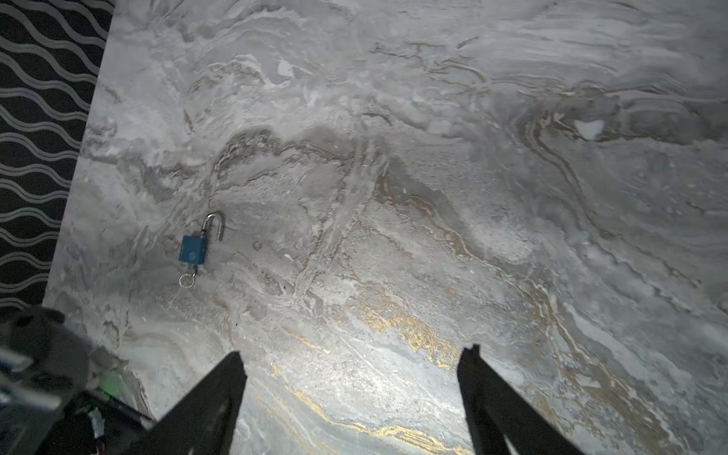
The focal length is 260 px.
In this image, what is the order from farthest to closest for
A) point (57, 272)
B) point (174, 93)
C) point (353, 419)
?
point (57, 272) → point (174, 93) → point (353, 419)

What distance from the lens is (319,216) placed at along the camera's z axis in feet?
1.020

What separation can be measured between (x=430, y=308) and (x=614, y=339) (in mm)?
143

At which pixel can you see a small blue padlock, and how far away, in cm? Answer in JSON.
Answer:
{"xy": [192, 248], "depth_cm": 35.5}

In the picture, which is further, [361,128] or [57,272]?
[57,272]

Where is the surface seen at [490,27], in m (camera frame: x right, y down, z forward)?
(0.150, -0.195, 0.273)

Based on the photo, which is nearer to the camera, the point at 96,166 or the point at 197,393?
the point at 197,393

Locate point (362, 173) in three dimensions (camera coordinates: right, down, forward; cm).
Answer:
(1.3, -5.3, 29.9)

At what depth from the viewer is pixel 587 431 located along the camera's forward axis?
0.204 meters

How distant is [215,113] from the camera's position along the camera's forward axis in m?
0.394

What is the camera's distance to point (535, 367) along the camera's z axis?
22.1 cm

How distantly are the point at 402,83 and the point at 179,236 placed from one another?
0.373 metres

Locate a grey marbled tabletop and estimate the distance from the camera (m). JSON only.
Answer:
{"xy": [492, 165], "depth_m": 0.254}

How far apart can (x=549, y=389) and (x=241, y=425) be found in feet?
1.084

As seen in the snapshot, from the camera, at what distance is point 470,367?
0.086 meters

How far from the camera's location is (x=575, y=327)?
0.708 feet

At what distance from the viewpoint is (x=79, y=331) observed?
43.2cm

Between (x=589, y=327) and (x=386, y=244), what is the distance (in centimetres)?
18.5

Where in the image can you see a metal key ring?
(186, 281)

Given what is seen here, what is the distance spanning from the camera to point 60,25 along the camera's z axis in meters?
0.514
